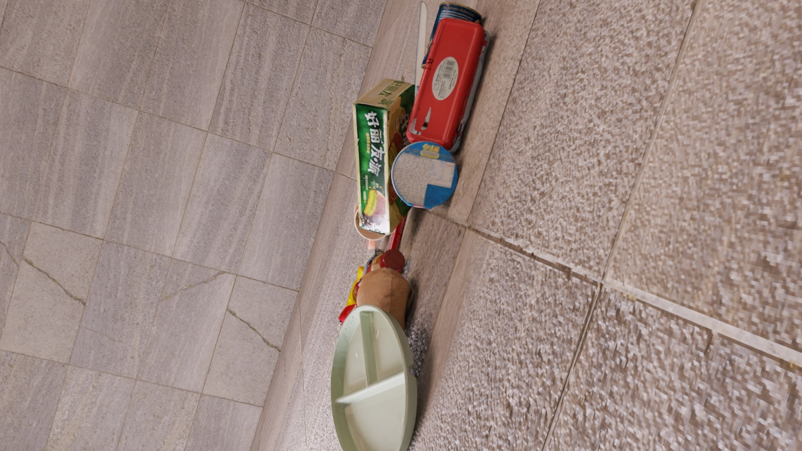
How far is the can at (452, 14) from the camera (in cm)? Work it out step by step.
Edge pixels: (422, 62), (481, 17)
True size ≈ 12.8 cm
Size in pixels = √((481 − 422)² + (62 − 17)²) = 74 px
Focal length ≈ 570 px
Depth = focal length × true size / size in pixels = 570 × 12.8 / 74 = 98.6 cm
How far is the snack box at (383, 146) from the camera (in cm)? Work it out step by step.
Edge pixels: (385, 79), (378, 233)
True size ≈ 26.1 cm
Size in pixels = √((385 − 378)² + (233 − 79)²) = 154 px
Depth = focal length × true size / size in pixels = 570 × 26.1 / 154 = 96.6 cm
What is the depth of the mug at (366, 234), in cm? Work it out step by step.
Edge pixels: (354, 208), (384, 239)
True size ≈ 9.2 cm
Size in pixels = √((384 − 354)² + (239 − 208)²) = 43 px
Depth = focal length × true size / size in pixels = 570 × 9.2 / 43 = 122.0 cm
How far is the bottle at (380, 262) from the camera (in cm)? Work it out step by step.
Edge pixels: (352, 291), (405, 258)
True size ≈ 11.2 cm
Size in pixels = √((405 − 352)² + (291 − 258)²) = 62 px
Depth = focal length × true size / size in pixels = 570 × 11.2 / 62 = 103.0 cm
